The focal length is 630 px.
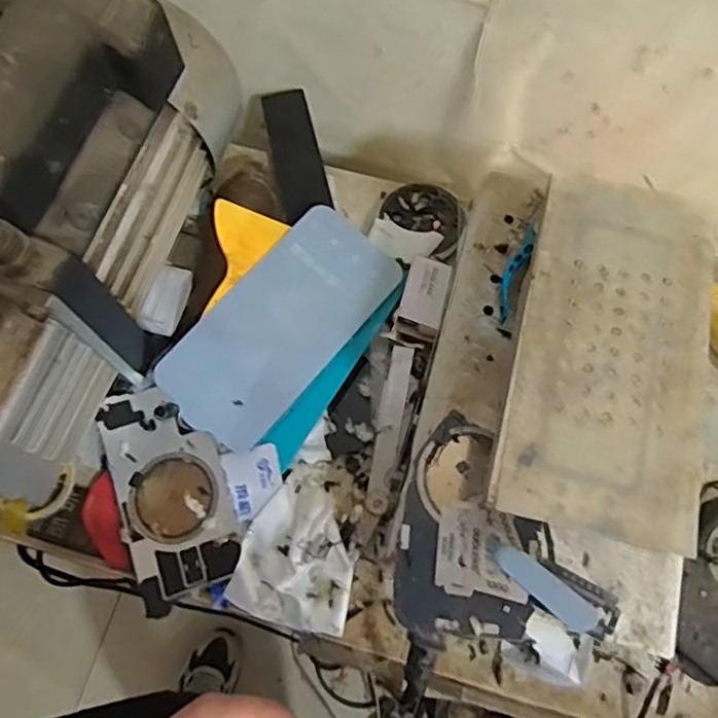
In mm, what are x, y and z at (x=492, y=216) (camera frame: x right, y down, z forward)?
(77, -82, 363)

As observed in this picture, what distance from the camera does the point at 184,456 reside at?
15.28 inches

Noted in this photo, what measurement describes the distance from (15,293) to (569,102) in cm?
36.6

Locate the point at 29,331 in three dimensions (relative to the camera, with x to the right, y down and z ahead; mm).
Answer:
(-149, -12, 284)

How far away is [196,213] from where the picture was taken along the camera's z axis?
1.496 ft

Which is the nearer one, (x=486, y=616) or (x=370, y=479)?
(x=486, y=616)

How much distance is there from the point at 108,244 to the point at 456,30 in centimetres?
26.1

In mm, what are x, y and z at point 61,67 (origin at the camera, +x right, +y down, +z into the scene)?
(-134, -131, 283)

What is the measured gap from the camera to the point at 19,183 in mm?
276

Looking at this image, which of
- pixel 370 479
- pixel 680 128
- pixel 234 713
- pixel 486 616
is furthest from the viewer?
pixel 680 128

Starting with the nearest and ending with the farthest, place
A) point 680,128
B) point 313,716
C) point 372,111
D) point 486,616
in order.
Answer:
1. point 486,616
2. point 680,128
3. point 372,111
4. point 313,716

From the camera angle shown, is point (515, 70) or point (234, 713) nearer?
point (234, 713)

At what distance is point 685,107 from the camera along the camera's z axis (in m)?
0.407

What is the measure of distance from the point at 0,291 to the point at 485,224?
249 millimetres

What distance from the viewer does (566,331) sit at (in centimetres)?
28.2

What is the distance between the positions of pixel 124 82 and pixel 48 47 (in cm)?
3.8

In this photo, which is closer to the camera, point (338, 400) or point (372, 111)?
point (338, 400)

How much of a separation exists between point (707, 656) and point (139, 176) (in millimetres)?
390

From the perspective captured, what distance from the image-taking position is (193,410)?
0.392m

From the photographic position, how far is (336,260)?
415 millimetres

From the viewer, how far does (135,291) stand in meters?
0.344

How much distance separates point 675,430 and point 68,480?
1.115 ft

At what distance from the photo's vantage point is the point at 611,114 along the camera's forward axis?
0.431 meters
